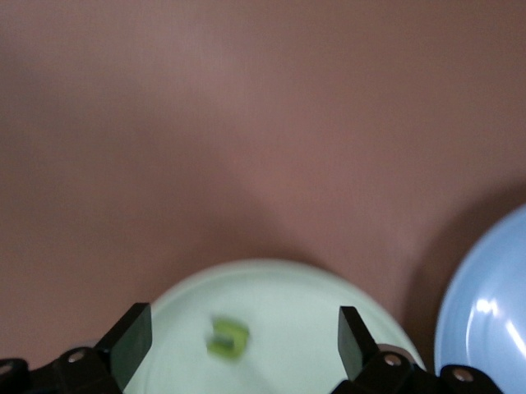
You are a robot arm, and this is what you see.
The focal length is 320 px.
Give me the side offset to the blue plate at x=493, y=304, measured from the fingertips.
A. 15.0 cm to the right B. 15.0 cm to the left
A.
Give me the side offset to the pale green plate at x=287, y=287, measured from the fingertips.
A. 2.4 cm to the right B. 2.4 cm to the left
A.
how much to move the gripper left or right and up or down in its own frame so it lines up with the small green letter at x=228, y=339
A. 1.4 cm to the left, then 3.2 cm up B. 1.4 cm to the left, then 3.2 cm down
B.
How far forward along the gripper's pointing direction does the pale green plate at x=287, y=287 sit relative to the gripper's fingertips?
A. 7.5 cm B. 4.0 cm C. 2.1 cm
B.
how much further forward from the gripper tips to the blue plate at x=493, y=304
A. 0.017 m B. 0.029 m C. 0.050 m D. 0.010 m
B.
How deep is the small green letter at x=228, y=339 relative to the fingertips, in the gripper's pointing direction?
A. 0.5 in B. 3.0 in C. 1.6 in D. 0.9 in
C.
